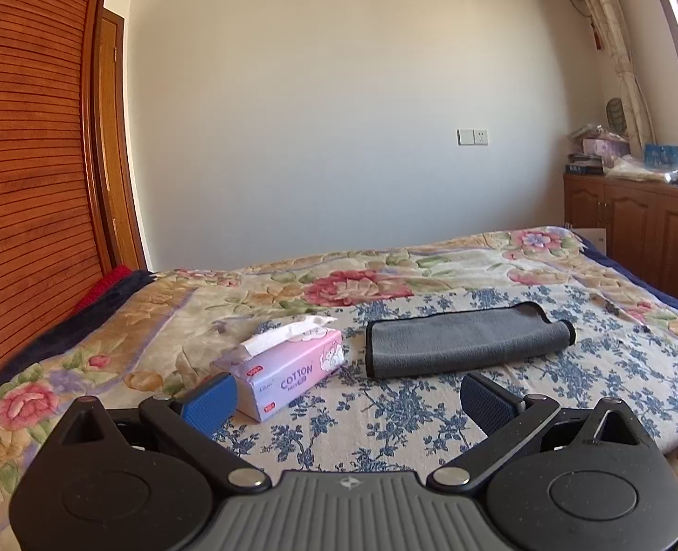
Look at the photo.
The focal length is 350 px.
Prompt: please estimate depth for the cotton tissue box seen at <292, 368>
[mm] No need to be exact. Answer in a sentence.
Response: In camera coordinates, the cotton tissue box seen at <292, 368> has a depth of 396 mm.

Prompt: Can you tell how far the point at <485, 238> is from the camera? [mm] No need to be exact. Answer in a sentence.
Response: Seen from the camera, the point at <485, 238> lies at a depth of 1078 mm.

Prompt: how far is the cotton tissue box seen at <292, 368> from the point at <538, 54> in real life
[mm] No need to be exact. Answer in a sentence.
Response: The point at <538, 54> and the cotton tissue box seen at <292, 368> are 2191 mm apart.

